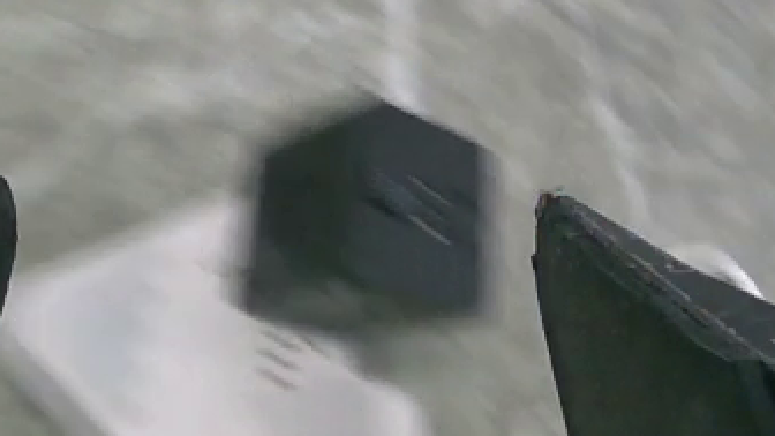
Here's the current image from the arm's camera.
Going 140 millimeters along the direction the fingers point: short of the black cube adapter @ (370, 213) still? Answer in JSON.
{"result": false}
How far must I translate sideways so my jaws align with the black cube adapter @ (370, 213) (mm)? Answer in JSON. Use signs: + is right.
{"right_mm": 23}
